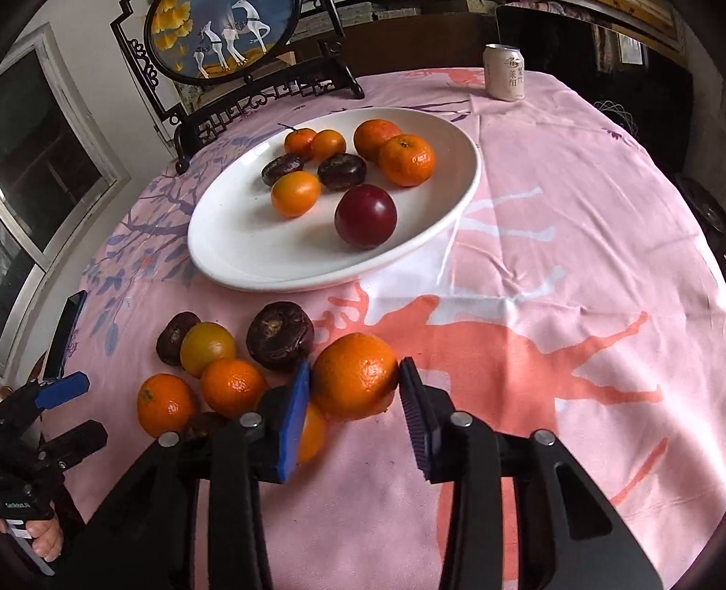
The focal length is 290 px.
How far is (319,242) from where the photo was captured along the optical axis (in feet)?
0.661

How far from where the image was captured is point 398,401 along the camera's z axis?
0.131m

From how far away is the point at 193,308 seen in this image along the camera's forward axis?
0.202 m

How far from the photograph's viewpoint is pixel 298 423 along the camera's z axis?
0.298 feet

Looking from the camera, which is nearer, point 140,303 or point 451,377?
point 451,377

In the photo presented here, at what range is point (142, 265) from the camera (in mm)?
273

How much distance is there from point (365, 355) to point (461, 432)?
51mm

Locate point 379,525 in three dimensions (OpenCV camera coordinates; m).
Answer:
(0.008, 0.104, 0.098)

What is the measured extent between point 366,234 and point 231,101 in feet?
1.627

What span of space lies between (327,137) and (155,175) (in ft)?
4.518

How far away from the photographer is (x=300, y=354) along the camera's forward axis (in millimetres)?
146

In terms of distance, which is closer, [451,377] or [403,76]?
[451,377]

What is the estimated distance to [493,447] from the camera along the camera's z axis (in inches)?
2.52

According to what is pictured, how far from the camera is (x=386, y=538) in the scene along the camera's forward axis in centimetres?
9.3

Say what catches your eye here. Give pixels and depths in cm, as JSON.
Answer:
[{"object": "orange", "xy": [355, 376], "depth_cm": 10.7}, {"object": "plate", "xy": [230, 251], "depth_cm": 21.3}]

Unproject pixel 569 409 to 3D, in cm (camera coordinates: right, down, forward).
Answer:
(10.0, 5.5, 10.3)

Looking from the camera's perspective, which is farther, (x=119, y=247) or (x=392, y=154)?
(x=119, y=247)

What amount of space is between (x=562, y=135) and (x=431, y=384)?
12.13 inches
